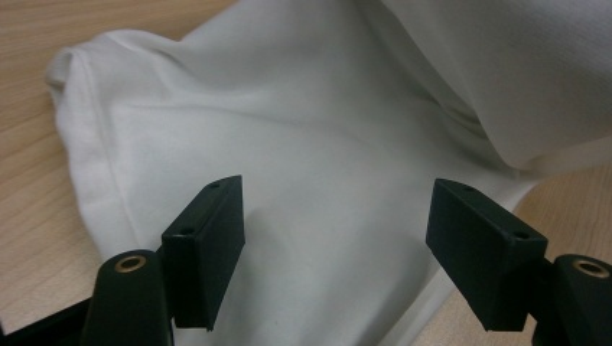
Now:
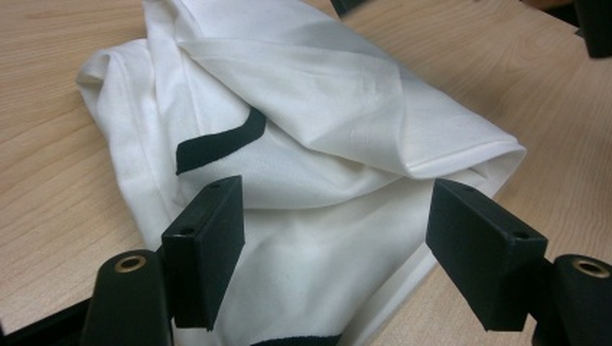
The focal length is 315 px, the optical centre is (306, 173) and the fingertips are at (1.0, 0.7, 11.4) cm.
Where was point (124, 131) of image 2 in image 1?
[87, 146]
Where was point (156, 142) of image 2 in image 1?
[127, 156]
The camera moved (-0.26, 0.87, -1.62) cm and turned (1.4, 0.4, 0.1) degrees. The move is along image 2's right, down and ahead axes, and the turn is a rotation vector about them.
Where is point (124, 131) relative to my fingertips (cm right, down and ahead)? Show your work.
In image 1: (87, 146)
Lens distortion: small
Without the rotation = (87, 146) rotated by (-1.4, -0.4, -0.1) degrees = (84, 154)
Disparity in x = 84 − 124 = -40 px
Pixels from centre = 84 − 306 = -222 px
Depth = (focal length × move right − pixels from centre × move ahead) ÷ disparity = (315 × (-0.26) − (-222) × (-1.62)) ÷ (-40) = (-81.9 − 359.64) ÷ (-40) = -441.54 ÷ (-40) = 11.0 cm
Right of the camera = (x − centre x) × depth ÷ focal length = (124 − 306) × 11.0 ÷ 315 = -6.4 cm
Down from the camera = (y − centre y) × depth ÷ focal length = (131 − 173) × 11.0 ÷ 315 = -1.5 cm
From the fingertips = (right, down, depth) − fingertips = (-6.4, -1.5, 11.0) − (1.0, 0.7, 11.4) = (-7.4, -2.2, -0.4) cm
Would the fingertips close on that exact spot? no
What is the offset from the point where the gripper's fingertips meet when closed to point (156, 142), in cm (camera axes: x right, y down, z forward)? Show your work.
In image 1: (127, 156)
Lens distortion: small
Without the rotation = (127, 156) rotated by (-1.4, -0.4, -0.1) degrees = (124, 164)
Disparity in x = 124 − 156 = -32 px
Pixels from centre = 124 − 306 = -182 px
Depth = (focal length × move right − pixels from centre × move ahead) ÷ disparity = (315 × (-0.26) − (-182) × (-1.62)) ÷ (-32) = (-81.9 − 294.84) ÷ (-32) = -376.74 ÷ (-32) = 11.8 cm
Right of the camera = (x − centre x) × depth ÷ focal length = (156 − 306) × 11.8 ÷ 315 = -5.6 cm
Down from the camera = (y − centre y) × depth ÷ focal length = (142 − 173) × 11.8 ÷ 315 = -1.2 cm
From the fingertips = (right, down, depth) − fingertips = (-5.6, -1.2, 11.8) − (1.0, 0.7, 11.4) = (-6.6, -1.9, 0.4) cm
Would the fingertips close on that exact spot? no
